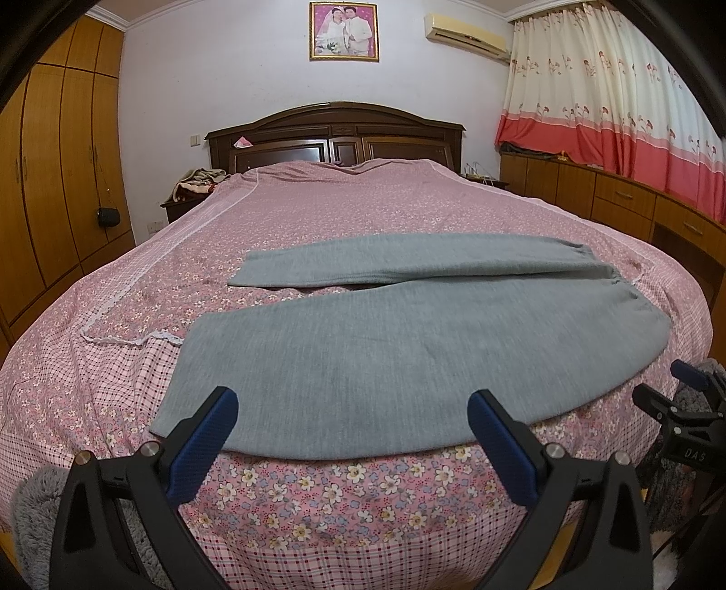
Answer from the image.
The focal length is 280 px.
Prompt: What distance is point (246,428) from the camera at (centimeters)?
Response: About 17.0 cm

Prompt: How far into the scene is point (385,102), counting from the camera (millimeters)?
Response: About 1957 mm

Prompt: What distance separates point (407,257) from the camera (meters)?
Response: About 0.378 m

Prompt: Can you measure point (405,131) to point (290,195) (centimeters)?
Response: About 165.9 cm

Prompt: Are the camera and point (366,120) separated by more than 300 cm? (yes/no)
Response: No

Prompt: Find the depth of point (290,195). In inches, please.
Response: About 42.8 in

